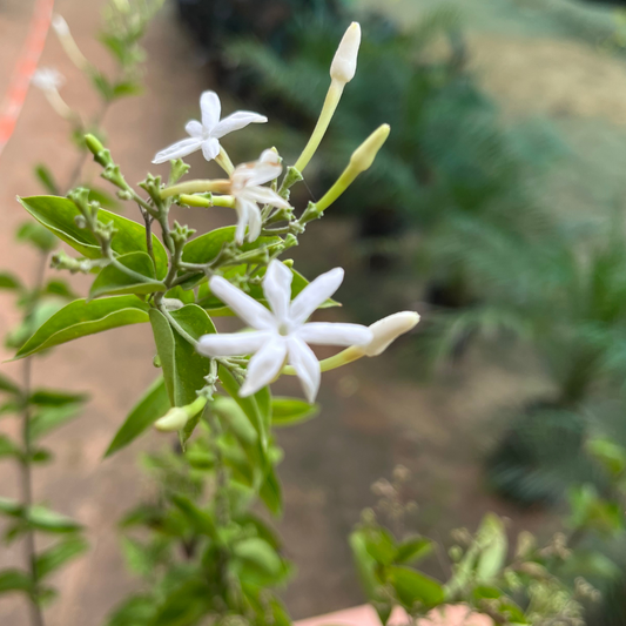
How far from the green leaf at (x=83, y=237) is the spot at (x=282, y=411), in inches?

3.2 inches

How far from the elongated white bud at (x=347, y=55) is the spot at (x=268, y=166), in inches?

1.5 inches

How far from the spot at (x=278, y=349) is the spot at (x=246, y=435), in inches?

3.1 inches

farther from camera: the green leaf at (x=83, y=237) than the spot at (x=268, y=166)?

yes

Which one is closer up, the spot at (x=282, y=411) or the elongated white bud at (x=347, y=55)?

The elongated white bud at (x=347, y=55) is closest.

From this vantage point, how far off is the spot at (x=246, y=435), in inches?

Roughly 7.5 inches from the viewpoint.

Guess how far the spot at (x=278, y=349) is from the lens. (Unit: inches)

The camera is 4.6 inches from the spot at (x=278, y=349).

